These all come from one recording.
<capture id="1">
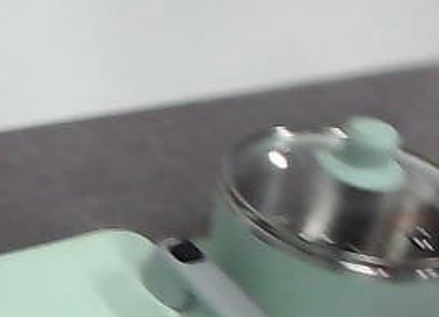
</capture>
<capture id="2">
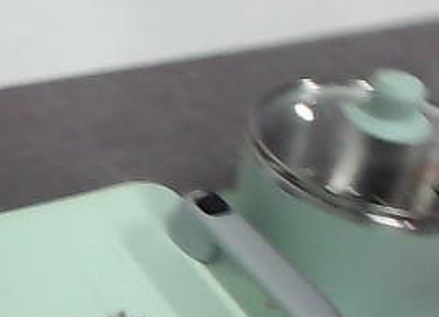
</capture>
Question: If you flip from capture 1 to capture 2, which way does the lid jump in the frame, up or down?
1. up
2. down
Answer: 1

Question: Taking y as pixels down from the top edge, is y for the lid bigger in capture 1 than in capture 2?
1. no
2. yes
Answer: 2

